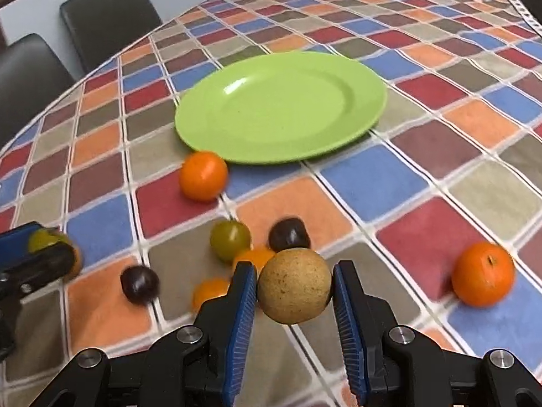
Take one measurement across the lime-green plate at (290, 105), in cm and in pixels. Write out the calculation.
Physical span: about 21.7 cm
Edges: (175, 121), (385, 94)
Span in the image = sqrt((385 - 175)^2 + (121 - 94)^2) = 212 px
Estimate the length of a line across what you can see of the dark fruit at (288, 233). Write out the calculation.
Physical span: about 2.4 cm
Edges: (268, 236), (306, 231)
Span in the image = sqrt((306 - 268)^2 + (236 - 231)^2) = 38 px
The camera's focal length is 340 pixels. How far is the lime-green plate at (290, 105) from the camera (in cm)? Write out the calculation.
Depth = focal length * physical span / span in the image = 340 * 21.7 / 212 = 34.8 cm
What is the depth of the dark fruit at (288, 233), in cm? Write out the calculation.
Depth = focal length * physical span / span in the image = 340 * 2.4 / 38 = 21.5 cm
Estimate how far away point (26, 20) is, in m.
0.741
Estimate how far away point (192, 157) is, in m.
0.264
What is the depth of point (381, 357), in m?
0.068
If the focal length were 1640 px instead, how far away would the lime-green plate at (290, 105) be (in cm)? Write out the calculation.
Depth = focal length * physical span / span in the image = 1640 * 21.7 / 212 = 167.9 cm
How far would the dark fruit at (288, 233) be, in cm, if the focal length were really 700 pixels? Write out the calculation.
Depth = focal length * physical span / span in the image = 700 * 2.4 / 38 = 44.2 cm
